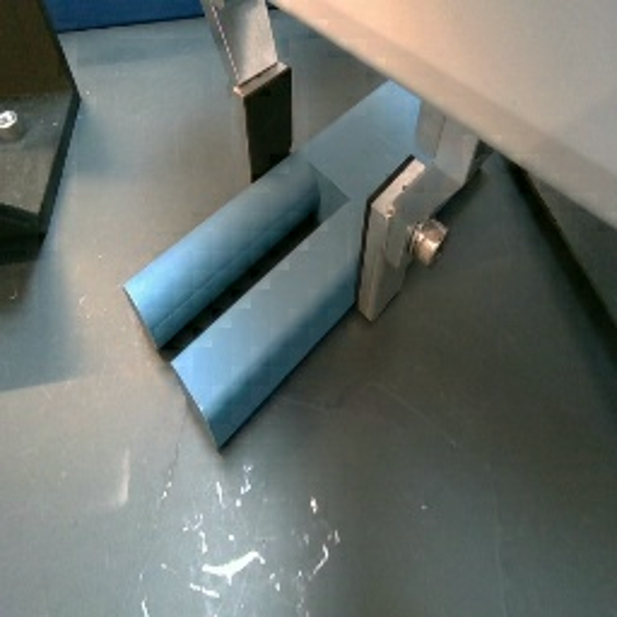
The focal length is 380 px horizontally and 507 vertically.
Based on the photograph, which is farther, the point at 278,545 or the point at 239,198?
the point at 239,198

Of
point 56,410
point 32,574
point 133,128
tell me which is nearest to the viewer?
point 32,574

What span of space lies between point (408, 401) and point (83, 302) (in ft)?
0.40

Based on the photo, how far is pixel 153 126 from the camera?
190 millimetres

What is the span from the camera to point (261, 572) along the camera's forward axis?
101 mm

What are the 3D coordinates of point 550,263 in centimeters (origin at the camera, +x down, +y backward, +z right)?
(-1.3, -14.8, 9.9)

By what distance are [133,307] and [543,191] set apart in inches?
6.47

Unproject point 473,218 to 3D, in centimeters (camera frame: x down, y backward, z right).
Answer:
(-2.9, -16.0, 7.3)

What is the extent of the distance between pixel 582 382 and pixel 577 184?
0.09m

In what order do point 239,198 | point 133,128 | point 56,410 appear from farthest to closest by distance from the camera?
point 133,128, point 239,198, point 56,410

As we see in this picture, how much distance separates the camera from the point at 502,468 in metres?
0.11

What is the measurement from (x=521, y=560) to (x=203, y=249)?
0.12 metres

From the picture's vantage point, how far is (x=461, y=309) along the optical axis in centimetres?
13.9

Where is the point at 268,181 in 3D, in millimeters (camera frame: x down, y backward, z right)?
(-37, -148, -13)

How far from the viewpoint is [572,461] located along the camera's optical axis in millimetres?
114

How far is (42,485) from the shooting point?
111 mm

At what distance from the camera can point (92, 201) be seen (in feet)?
0.54

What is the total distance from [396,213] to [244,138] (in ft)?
0.23

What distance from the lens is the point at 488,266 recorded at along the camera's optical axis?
148 mm

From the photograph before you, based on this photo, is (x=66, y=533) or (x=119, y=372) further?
(x=119, y=372)

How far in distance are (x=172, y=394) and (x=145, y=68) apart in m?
0.16

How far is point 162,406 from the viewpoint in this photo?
0.402 ft

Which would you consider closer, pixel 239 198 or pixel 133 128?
pixel 239 198
